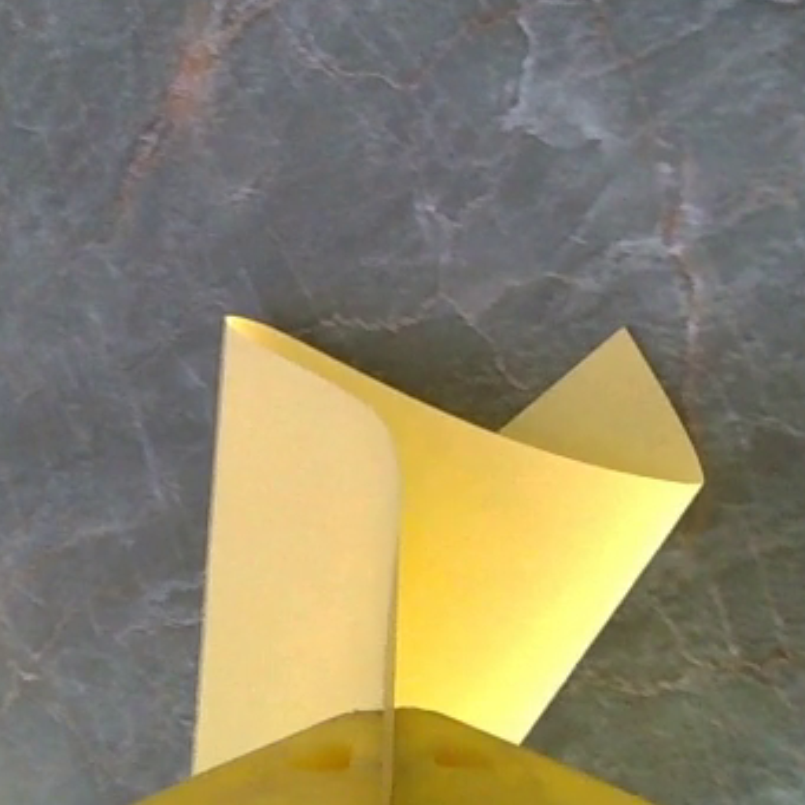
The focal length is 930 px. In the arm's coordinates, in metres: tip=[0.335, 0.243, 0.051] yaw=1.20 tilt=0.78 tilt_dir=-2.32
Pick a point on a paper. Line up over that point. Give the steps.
Paper: at (435, 548)
Going straight down, the gripper lands at: (566, 655)
Error right in the image ≈ -0.019 m
Error up in the image ≈ 0.011 m
Image right, in the arm's axes = (cos(yaw), sin(yaw)) = (cos(1.20), sin(1.20)) = (0.362, 0.932)
Image up, in the arm's axes = (-sin(yaw), cos(yaw)) = (-0.932, 0.362)
Move = error right × image right + error up × image up = -0.019 × (0.362, 0.932) + 0.011 × (-0.932, 0.362) = (-0.017, -0.014) m
Goal = tip + move = (0.335, 0.243) + (-0.017, -0.014) = (0.318, 0.229) m
Distance to move = √((-0.017)² + (-0.014)²) = 0.022 m
Lined up before the move (within 0.02 m)? 0.022 ≥ 0.02, so no
